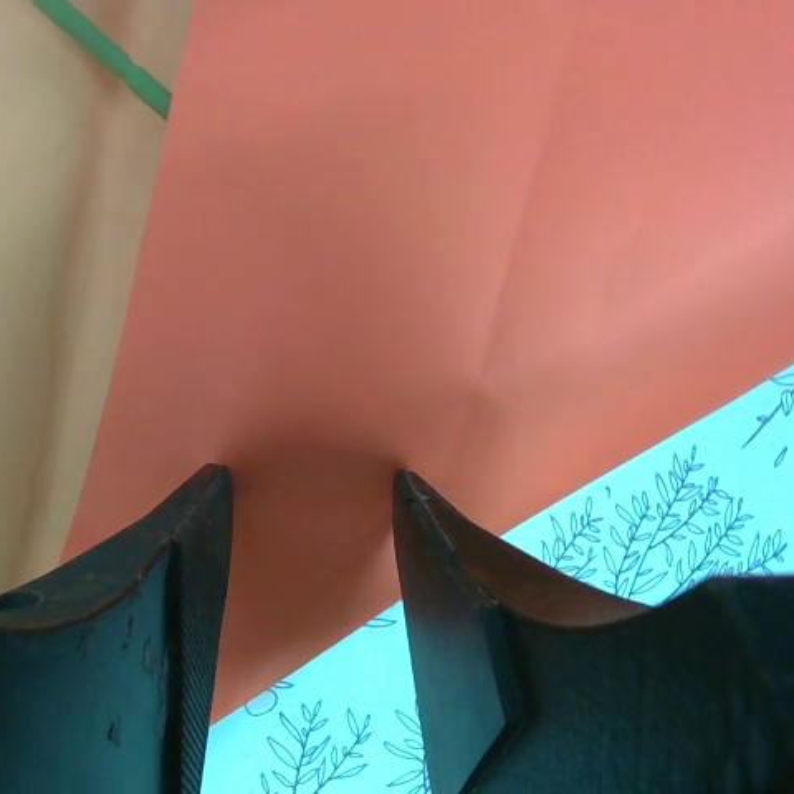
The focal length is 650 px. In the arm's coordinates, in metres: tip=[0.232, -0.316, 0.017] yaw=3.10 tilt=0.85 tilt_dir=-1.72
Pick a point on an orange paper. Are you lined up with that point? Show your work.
Orange paper: at (482, 243)
Where the gripper would land if it went straight down: (308, 478)
Gap right in the picture ≈ 0.040 m
Gap up in the picture ≈ 0.054 m
Picture right, in the arm's axes = (cos(yaw), sin(yaw)) = (cos(3.10), sin(3.10)) = (-0.999, 0.042)
Picture up, in the arm's axes = (-sin(yaw), cos(yaw)) = (-0.042, -0.999)
Move = gap right × picture right + gap up × picture up = 0.040 × (-0.999, 0.042) + 0.054 × (-0.042, -0.999) = (-0.042, -0.052) m
Goal = tip + move = (0.232, -0.316) + (-0.042, -0.052) = (0.190, -0.368) m
Length of the move = √((-0.042)² + (-0.052)²) = 0.067 m
Lined up (within 0.02 m)? 0.067 ≥ 0.02, so no
